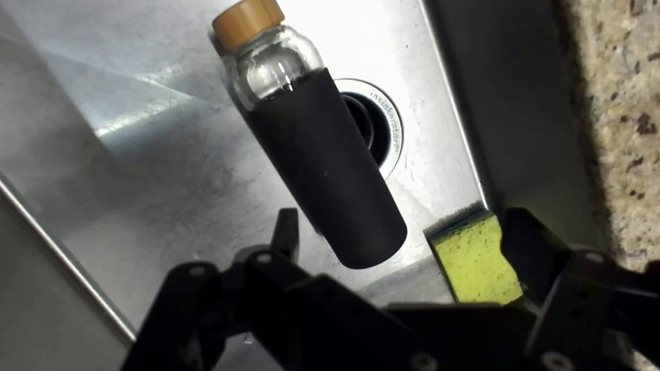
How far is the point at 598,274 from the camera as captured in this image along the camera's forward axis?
0.11m

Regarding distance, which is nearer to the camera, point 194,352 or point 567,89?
point 194,352

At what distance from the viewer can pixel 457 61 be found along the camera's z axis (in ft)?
1.18

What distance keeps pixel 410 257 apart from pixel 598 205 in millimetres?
207

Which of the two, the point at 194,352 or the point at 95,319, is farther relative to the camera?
the point at 95,319

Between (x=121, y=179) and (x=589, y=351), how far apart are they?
0.35 meters

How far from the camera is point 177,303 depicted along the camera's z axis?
0.09 meters

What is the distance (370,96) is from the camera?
0.37m

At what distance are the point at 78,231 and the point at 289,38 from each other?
24.6 centimetres

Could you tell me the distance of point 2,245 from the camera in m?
0.30

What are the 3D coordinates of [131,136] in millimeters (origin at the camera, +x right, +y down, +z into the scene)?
(-174, -43, 328)

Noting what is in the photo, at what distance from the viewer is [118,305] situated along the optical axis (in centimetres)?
36.0

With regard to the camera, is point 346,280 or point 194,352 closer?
point 194,352

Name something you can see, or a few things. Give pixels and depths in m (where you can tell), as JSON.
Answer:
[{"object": "black-sleeved clear glass bottle", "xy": [330, 174]}, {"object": "flat yellow-green sponge", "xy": [477, 260], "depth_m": 0.430}, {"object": "round drain", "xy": [390, 123], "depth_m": 0.380}]

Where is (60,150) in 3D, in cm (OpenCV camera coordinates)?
(-22.5, -3.0, 31.4)

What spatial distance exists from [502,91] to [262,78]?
196mm

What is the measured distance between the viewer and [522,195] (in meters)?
0.36

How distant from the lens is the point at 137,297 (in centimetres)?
36.5
